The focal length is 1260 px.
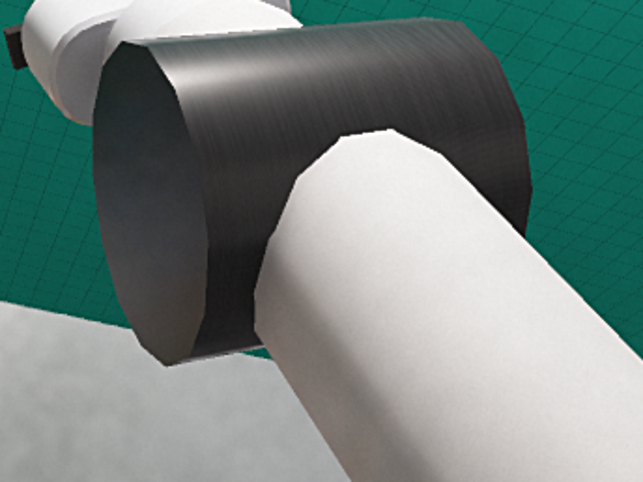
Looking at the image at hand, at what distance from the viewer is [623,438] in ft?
0.964

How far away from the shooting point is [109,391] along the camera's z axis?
0.791m

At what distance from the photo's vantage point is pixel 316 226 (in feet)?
1.211

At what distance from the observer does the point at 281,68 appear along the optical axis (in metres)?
0.397

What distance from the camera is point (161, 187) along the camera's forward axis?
0.399m

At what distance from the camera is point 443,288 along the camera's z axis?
1.106ft

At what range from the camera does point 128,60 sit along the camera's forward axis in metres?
0.410

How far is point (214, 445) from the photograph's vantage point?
800 millimetres

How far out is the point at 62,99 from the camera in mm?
510
